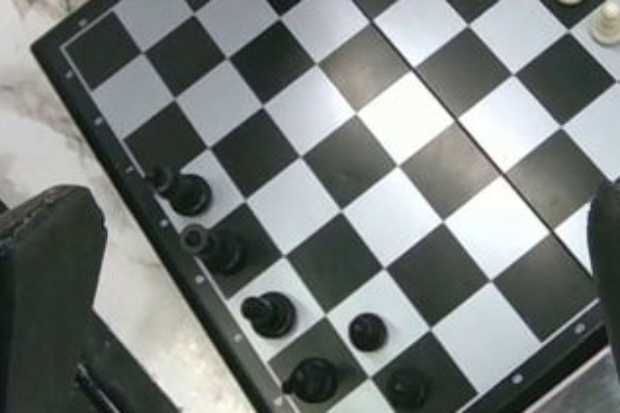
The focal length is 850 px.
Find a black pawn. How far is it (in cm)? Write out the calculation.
Location: (184, 190)
Edges: (157, 166), (204, 208)
Apparent size = sqrt((204 - 157)^2 + (208 - 166)^2) = 63 px
True size ≈ 2.8 cm
Depth = focal length * true size / apparent size = 850 * 2.8 / 63 = 37.8 cm
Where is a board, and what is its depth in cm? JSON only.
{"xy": [333, 57], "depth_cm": 39.4}
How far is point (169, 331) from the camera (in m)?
0.383
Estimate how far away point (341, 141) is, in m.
0.380
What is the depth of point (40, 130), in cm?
43.1
